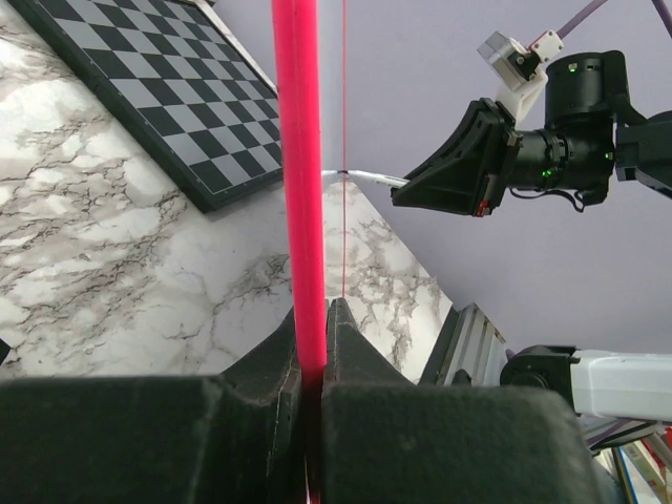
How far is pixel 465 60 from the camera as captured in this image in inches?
24.97

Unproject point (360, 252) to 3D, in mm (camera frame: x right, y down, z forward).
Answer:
(30, -6, 572)

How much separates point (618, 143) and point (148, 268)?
41.6 cm

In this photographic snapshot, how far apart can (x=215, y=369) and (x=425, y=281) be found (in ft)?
1.449

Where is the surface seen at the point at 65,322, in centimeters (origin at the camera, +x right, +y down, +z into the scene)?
(-16.5, 4.0, 24.5)

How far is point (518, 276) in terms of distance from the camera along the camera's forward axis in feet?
2.298

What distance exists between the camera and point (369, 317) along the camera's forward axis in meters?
0.489

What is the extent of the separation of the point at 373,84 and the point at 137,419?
2.420ft

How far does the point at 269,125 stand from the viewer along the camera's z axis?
0.552 m

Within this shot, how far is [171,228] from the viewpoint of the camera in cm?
35.0

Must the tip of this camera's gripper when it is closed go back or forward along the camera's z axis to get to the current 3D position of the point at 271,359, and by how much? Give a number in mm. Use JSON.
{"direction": "back", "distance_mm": 59}

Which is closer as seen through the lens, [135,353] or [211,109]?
[135,353]

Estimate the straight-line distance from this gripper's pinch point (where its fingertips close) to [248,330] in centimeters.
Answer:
21.2

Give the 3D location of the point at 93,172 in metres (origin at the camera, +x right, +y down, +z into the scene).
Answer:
(-0.196, -0.067, 0.326)

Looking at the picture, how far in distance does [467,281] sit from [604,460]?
0.415 m

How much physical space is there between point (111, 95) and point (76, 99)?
29 mm

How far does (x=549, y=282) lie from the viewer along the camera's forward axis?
684mm

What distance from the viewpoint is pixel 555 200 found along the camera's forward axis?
645 mm

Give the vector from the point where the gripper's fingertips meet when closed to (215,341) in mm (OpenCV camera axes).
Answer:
(-88, 46, 166)

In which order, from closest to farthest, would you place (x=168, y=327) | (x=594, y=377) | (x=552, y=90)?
1. (x=168, y=327)
2. (x=594, y=377)
3. (x=552, y=90)

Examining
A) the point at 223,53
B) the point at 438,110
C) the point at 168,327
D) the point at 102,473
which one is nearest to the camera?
the point at 102,473

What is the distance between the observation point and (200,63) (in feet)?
1.700

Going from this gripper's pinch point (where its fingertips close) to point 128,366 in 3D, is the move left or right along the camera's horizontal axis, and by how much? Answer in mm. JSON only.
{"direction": "left", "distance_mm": 126}

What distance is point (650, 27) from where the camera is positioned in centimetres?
54.0

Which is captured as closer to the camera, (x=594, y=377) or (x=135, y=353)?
(x=135, y=353)

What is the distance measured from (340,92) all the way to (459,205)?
400 mm

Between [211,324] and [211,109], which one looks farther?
[211,109]
